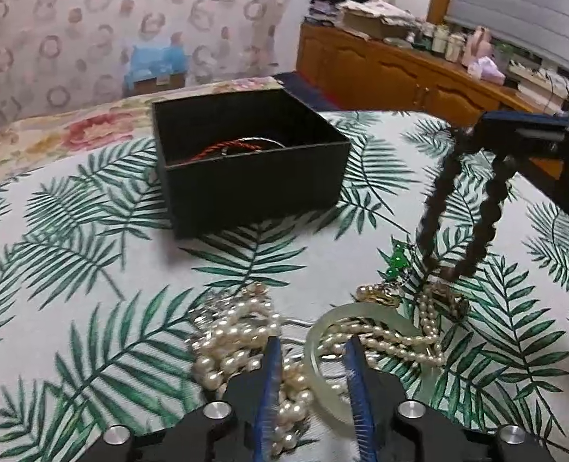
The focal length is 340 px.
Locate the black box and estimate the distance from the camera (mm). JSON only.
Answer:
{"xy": [250, 165], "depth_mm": 202}

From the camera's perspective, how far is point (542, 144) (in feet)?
0.361

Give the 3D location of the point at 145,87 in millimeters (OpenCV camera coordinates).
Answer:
(-782, -807, 1643)

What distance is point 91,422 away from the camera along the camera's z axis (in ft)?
0.398

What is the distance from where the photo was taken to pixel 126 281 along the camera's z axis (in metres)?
0.189

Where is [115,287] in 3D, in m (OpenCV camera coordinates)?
(-0.104, 0.032, 0.185)

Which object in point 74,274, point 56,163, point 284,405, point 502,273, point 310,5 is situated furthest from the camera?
point 310,5

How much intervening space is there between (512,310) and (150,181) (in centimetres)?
30.3

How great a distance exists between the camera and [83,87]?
1608 millimetres

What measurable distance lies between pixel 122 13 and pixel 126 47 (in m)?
0.222

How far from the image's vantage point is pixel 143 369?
0.148 metres

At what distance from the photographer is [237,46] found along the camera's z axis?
75.23 inches

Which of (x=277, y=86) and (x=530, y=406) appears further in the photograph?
(x=277, y=86)

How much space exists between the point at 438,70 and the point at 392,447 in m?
1.566

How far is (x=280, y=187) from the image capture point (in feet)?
0.736

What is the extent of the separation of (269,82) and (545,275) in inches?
55.30

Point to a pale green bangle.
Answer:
[348, 323]

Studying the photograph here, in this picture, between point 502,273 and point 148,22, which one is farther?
point 148,22

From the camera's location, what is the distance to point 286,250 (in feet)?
0.719
